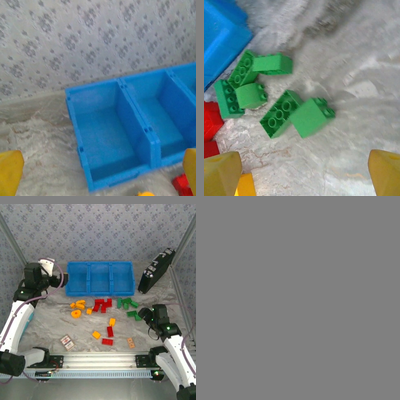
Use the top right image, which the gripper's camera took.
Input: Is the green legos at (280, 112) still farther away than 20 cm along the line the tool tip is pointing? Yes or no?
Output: no
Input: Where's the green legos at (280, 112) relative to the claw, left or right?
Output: left
